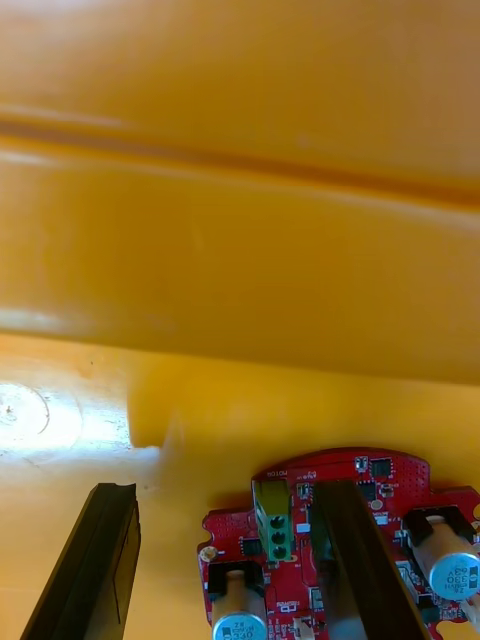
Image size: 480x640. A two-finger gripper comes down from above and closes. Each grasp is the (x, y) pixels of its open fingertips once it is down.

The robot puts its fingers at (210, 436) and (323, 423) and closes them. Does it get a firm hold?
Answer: No

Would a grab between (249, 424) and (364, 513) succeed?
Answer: No

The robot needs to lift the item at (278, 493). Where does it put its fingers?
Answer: [[218, 507], [323, 501]]

